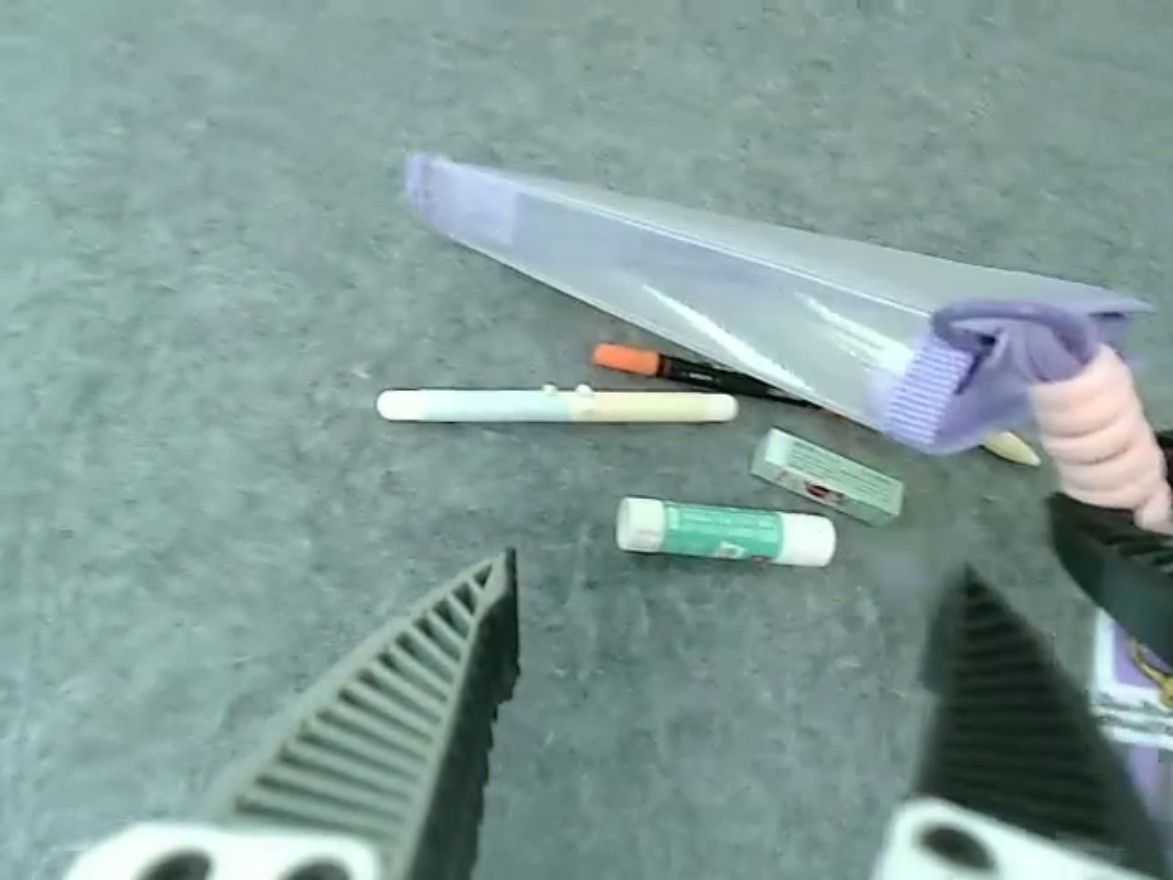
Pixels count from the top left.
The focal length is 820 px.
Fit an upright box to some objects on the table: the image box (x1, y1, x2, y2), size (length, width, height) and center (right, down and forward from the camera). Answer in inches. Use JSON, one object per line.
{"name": "green white eraser", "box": [751, 429, 904, 524], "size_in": [2.4, 0.7, 0.6], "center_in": [3.8, 0.7, 13.2]}

